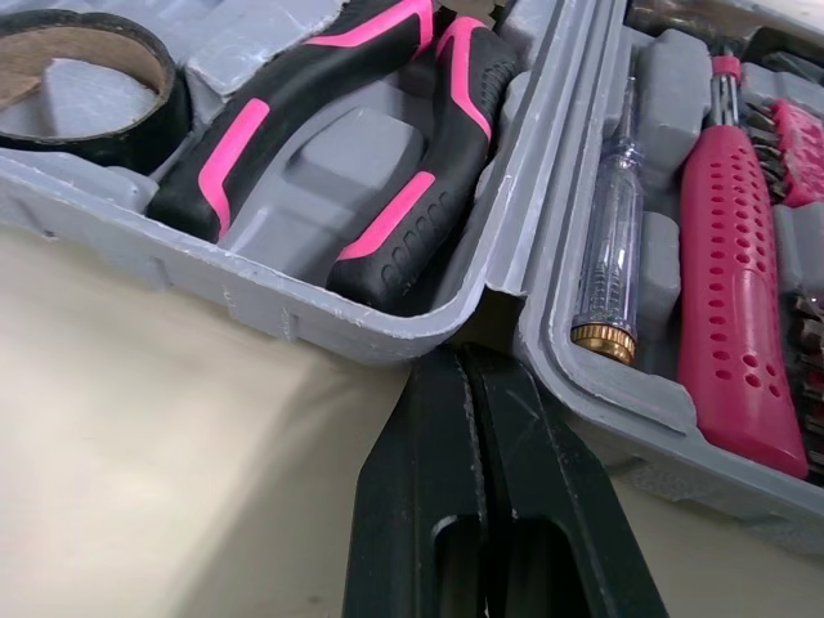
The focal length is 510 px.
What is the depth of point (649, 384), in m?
0.085
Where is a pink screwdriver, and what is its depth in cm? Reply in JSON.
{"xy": [739, 258], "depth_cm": 10.9}
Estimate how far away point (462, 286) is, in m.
0.085
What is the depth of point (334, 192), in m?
0.107
